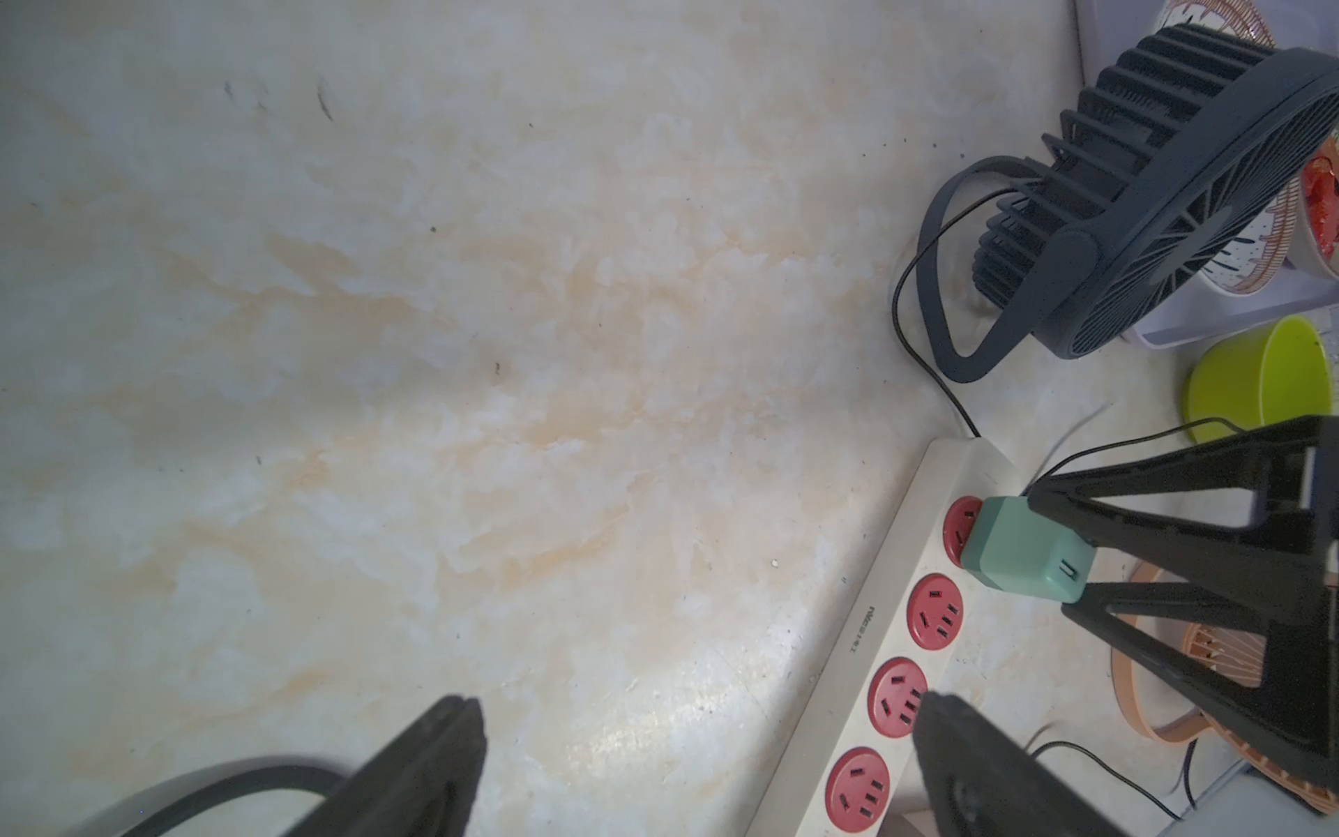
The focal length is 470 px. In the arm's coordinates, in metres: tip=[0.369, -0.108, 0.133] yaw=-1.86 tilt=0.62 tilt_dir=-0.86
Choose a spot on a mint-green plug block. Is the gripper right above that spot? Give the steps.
Mint-green plug block: at (1022, 552)
Where the gripper would land: (584, 572)
Gap right in the image ≈ 0.186 m
Gap up in the image ≈ 0.007 m
Image right, in the arm's axes = (cos(yaw), sin(yaw)) = (cos(-1.86), sin(-1.86)) = (-0.285, -0.958)
Image up, in the arm's axes = (-sin(yaw), cos(yaw)) = (0.958, -0.285)
Move = gap right × image right + gap up × image up = 0.186 × (-0.285, -0.958) + 0.007 × (0.958, -0.285) = (-0.046, -0.180) m
Target = tip + move = (0.369, -0.108) + (-0.046, -0.180) = (0.323, -0.288) m
Distance to move = √((-0.046)² + (-0.180)²) = 0.186 m
Lined up (within 0.02 m)? 0.186 ≥ 0.02, so no
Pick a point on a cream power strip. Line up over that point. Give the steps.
Cream power strip: at (862, 653)
Where the gripper would land: (584, 572)
Gap right in the image ≈ 0.134 m
Gap up in the image ≈ -0.044 m
Image right, in the arm's axes = (cos(yaw), sin(yaw)) = (cos(-1.86), sin(-1.86)) = (-0.285, -0.958)
Image up, in the arm's axes = (-sin(yaw), cos(yaw)) = (0.958, -0.285)
Move = gap right × image right + gap up × image up = 0.134 × (-0.285, -0.958) + (-0.044) × (0.958, -0.285) = (-0.080, -0.116) m
Target = tip + move = (0.369, -0.108) + (-0.080, -0.116) = (0.289, -0.224) m
Distance to move = √((-0.080)² + (-0.116)²) = 0.141 m
Lined up to begin with (within 0.02 m)? 0.141 ≥ 0.02, so no
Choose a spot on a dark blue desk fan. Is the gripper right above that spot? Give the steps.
Dark blue desk fan: at (1160, 217)
Where the gripper would land: (584, 572)
Gap right in the image ≈ 0.199 m
Gap up in the image ≈ 0.133 m
Image right, in the arm's axes = (cos(yaw), sin(yaw)) = (cos(-1.86), sin(-1.86)) = (-0.285, -0.958)
Image up, in the arm's axes = (-sin(yaw), cos(yaw)) = (0.958, -0.285)
Move = gap right × image right + gap up × image up = 0.199 × (-0.285, -0.958) + 0.133 × (0.958, -0.285) = (0.071, -0.229) m
Target = tip + move = (0.369, -0.108) + (0.071, -0.229) = (0.440, -0.337) m
Distance to move = √(0.071² + (-0.229)²) = 0.240 m
Lined up (within 0.02 m)? 0.240 ≥ 0.02, so no
